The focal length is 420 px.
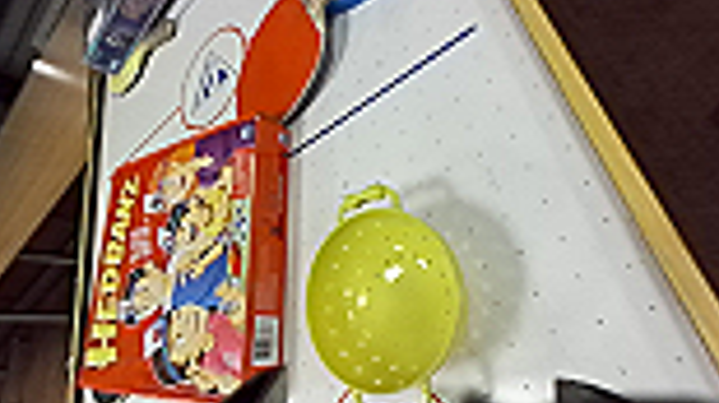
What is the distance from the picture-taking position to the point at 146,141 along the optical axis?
679 millimetres

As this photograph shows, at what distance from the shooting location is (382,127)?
359 mm

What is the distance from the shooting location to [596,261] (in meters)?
0.235

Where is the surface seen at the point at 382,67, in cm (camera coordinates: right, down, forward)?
(2.1, -12.1, 37.6)

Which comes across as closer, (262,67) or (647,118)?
(262,67)

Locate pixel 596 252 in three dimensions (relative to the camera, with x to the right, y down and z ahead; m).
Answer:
(0.133, 0.029, 0.236)

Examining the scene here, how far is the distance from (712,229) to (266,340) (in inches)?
33.41

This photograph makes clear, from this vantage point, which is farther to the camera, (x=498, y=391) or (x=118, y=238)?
(x=118, y=238)

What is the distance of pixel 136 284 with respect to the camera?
1.477 ft

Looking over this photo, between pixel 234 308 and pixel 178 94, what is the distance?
41.2 centimetres

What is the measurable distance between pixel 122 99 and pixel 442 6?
2.233 feet

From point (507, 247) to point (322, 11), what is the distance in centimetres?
28.7

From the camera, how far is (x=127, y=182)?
1.671ft

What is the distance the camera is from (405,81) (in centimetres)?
35.5

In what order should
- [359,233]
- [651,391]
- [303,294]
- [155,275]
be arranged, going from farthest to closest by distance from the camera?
1. [155,275]
2. [303,294]
3. [359,233]
4. [651,391]

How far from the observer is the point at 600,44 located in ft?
3.186

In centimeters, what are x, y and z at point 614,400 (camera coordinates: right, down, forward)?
(5.3, 4.1, 8.7)

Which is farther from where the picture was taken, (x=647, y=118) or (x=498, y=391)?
(x=647, y=118)

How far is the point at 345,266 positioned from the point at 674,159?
83.7 cm

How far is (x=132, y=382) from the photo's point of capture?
1.370ft

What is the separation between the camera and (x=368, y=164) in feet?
1.178

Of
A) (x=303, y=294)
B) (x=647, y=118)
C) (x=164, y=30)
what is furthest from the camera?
(x=647, y=118)

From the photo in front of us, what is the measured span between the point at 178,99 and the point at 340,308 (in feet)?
1.567
